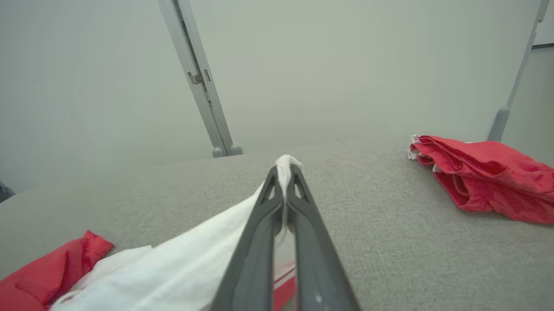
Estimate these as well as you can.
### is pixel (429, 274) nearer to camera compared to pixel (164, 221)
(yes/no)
Yes.

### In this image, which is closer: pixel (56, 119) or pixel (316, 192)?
Pixel (316, 192).

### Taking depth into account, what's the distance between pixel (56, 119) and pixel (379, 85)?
1106 mm.

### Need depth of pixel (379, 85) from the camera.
656 mm.

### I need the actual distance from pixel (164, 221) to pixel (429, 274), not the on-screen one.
304 mm.

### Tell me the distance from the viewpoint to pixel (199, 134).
750 mm.

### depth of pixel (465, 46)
594 mm.

